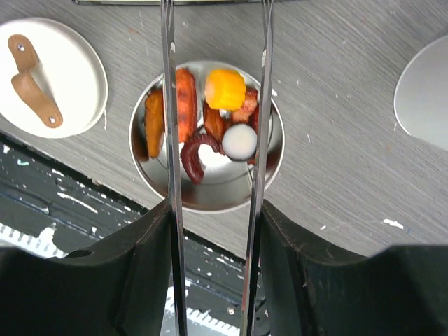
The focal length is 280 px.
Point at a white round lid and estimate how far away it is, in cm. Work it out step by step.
Location: (64, 87)
Endpoints: (53, 20), (53, 137)
Span in pixels = 137 − 20 = 117 px
True span ≈ 10.6 cm
Distance from the camera = focal length × true span / span in pixels = 280 × 10.6 / 117 = 25.4 cm
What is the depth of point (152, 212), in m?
0.118
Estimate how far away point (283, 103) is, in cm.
28.5
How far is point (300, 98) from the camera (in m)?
0.284
